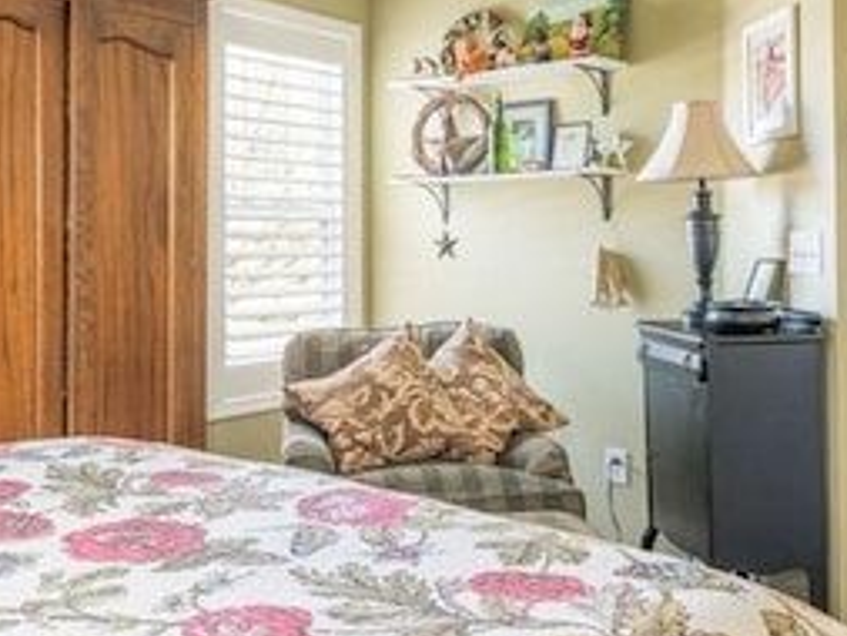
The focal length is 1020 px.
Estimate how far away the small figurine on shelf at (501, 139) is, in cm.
411.7
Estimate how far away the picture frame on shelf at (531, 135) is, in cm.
404.7
